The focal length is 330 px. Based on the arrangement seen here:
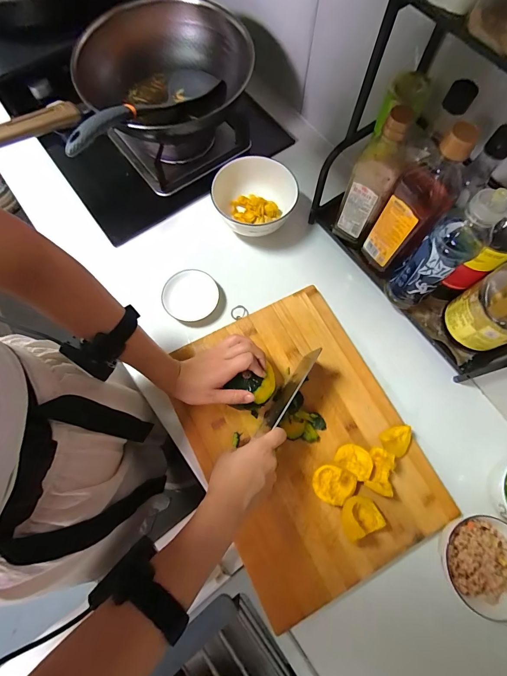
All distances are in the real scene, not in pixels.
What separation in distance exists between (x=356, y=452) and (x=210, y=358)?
0.26m

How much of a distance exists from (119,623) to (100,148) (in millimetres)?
758

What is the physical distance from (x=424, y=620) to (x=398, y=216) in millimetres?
595

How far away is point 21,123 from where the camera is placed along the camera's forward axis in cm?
49.2

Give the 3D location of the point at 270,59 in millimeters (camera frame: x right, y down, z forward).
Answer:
(36, -587, 688)

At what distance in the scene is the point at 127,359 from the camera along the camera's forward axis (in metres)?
0.42

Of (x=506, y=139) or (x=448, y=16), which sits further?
(x=506, y=139)

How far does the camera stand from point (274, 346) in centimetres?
54.7

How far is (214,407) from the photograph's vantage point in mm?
510

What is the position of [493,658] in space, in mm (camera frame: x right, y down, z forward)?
(323, 432, 440)

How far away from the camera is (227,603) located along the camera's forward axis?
45.5cm

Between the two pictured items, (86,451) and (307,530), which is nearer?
(86,451)

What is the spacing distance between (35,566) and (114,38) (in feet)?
2.78

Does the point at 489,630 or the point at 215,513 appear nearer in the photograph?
the point at 215,513

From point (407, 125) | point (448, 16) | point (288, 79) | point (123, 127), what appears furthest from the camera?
point (288, 79)

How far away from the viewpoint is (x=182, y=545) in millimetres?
311

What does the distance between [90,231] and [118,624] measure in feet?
2.45

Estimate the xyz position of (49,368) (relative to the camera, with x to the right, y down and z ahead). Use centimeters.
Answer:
(-23.9, 3.6, 38.3)

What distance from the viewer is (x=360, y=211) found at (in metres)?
0.52

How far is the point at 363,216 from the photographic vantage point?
528 millimetres

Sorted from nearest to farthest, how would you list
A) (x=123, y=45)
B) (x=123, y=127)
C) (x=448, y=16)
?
(x=448, y=16) → (x=123, y=127) → (x=123, y=45)

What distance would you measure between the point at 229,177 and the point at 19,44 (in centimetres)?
50.6

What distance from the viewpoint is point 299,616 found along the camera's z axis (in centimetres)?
43.0
